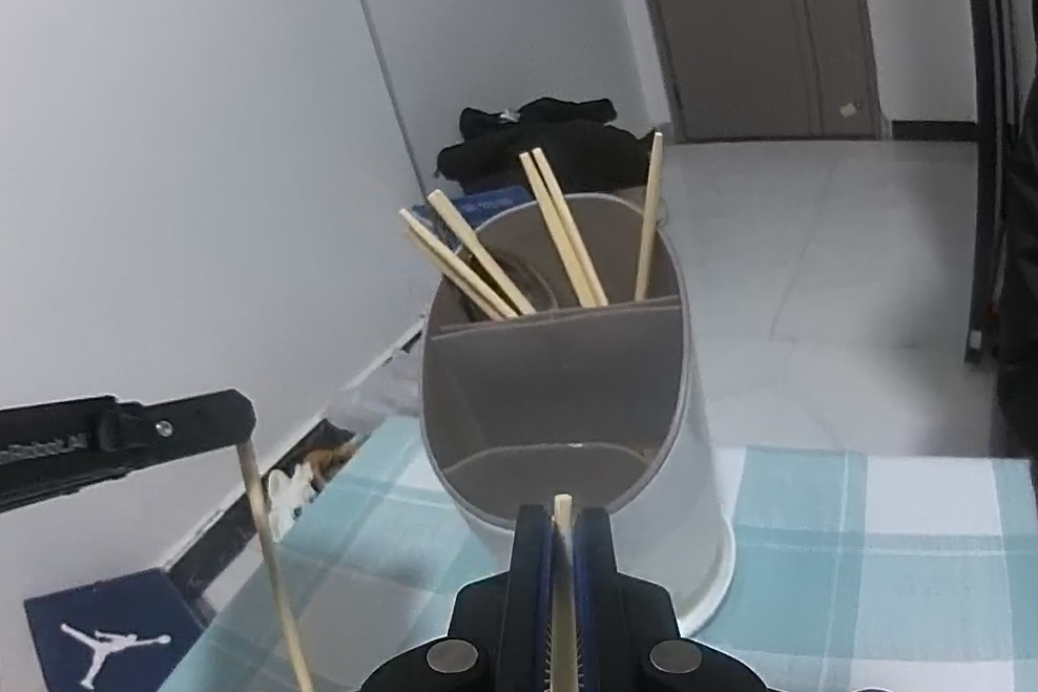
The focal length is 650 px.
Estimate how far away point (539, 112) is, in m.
1.42
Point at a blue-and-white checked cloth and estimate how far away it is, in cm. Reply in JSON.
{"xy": [899, 574], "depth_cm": 27.6}
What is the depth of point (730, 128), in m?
2.52
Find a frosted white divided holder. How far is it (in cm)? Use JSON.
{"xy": [573, 399], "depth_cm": 27.6}
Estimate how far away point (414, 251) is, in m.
1.45
